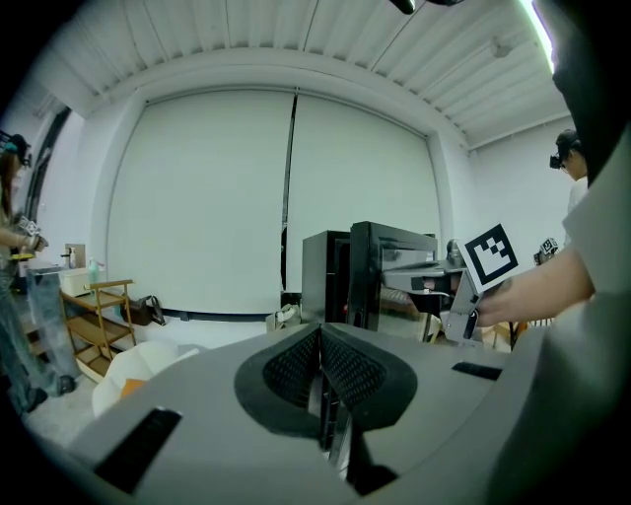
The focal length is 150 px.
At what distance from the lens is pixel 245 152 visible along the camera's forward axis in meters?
0.957

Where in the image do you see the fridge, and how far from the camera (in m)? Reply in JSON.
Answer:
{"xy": [370, 277], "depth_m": 0.227}

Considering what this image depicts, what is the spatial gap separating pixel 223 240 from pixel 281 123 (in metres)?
1.072

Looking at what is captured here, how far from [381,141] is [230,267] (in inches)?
72.33

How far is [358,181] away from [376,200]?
233 millimetres

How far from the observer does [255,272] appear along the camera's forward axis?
1.029 metres

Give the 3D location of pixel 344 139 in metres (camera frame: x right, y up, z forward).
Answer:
(0.255, 1.045, 1.185)

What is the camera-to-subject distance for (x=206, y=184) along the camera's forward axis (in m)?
0.897

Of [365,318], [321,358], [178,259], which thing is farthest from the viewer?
[178,259]

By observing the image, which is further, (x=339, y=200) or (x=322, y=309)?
(x=339, y=200)

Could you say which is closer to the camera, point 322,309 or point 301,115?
point 322,309

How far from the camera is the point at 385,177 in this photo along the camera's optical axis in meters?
1.283

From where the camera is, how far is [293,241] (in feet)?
3.636

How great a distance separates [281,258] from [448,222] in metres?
1.816

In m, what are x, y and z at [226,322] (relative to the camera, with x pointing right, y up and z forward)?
(-0.725, -0.564, 1.017)

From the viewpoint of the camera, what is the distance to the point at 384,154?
4.218ft

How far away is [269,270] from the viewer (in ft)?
3.466

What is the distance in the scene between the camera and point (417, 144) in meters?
1.425
